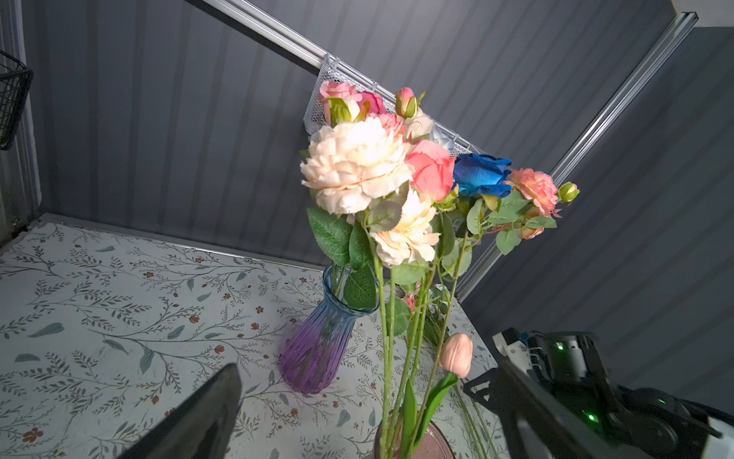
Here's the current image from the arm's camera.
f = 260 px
Query: Is it false that the purple vase at pixel (314, 349) is closer to the camera than the stem at pixel (414, 440)?
Result: Yes.
Query: When rendering a z-buffer whose values increase with distance from the camera, which has the larger value, the stem at pixel (414, 440) or the purple vase at pixel (314, 349)?
Result: The purple vase.
Query: If the image gets a direction arrow showing which way the gripper must move to reach the purple vase at pixel (314, 349), does it point left or right?
Result: Left.
